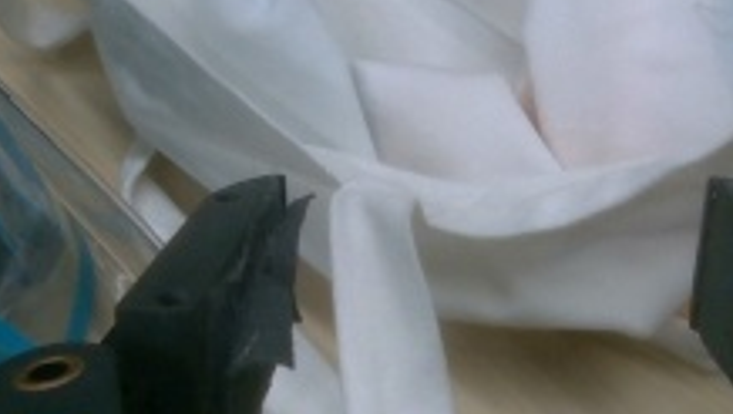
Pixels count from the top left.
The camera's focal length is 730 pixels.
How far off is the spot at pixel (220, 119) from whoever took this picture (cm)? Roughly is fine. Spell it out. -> twenty-two centimetres
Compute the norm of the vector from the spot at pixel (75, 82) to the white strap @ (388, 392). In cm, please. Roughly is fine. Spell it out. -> twenty-two centimetres
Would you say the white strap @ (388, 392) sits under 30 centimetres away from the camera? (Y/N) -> Y
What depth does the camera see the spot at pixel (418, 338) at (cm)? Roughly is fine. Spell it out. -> sixteen centimetres
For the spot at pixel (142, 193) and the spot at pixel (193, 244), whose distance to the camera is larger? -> the spot at pixel (142, 193)
